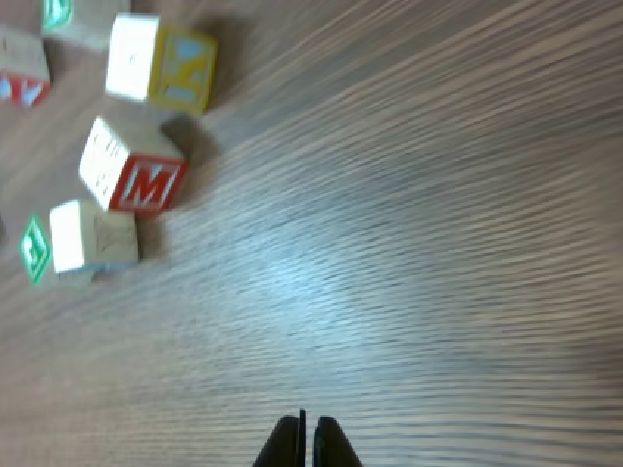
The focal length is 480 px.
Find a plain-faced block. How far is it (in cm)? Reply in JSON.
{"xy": [11, 67], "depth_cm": 27.1}
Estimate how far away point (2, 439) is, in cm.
36.2
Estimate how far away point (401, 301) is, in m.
0.155
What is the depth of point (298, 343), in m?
0.182
